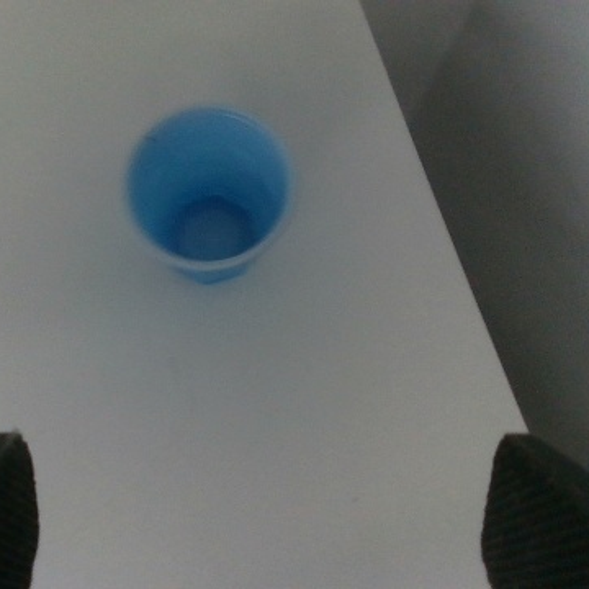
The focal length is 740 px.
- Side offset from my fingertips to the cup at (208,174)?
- 1.2 cm to the left.
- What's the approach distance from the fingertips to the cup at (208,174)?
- Roughly 24.6 cm.
